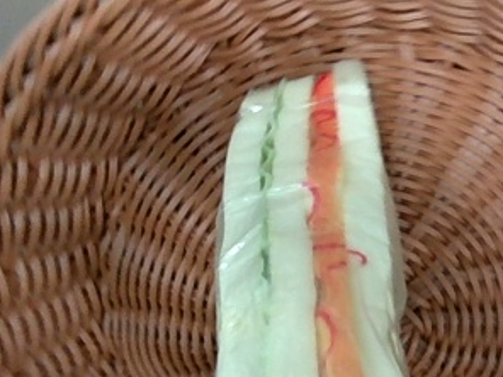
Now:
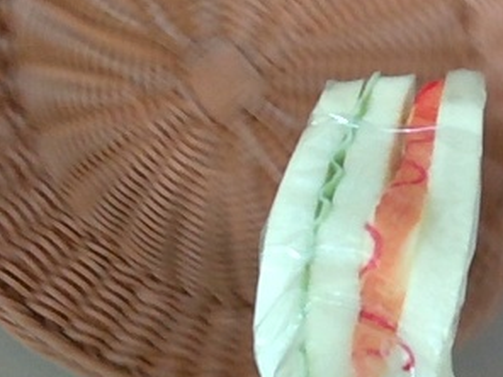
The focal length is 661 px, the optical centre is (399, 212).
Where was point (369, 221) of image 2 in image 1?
moved
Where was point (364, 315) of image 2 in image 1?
moved
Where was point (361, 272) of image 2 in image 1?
moved
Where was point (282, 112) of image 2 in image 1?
[431, 345]
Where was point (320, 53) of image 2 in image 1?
[473, 280]
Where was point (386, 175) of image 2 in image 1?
moved
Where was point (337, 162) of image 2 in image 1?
moved
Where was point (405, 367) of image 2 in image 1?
moved
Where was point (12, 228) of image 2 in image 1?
out of view
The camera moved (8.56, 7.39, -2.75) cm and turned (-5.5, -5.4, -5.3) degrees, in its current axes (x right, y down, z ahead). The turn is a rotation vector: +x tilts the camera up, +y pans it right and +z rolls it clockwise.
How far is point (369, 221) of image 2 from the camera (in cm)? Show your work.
Same point in image 1: it moved, so can't triangulate
Depth ≈ 15.6 cm
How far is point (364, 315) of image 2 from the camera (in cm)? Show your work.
Same point in image 1: it moved, so can't triangulate
Depth ≈ 14.3 cm
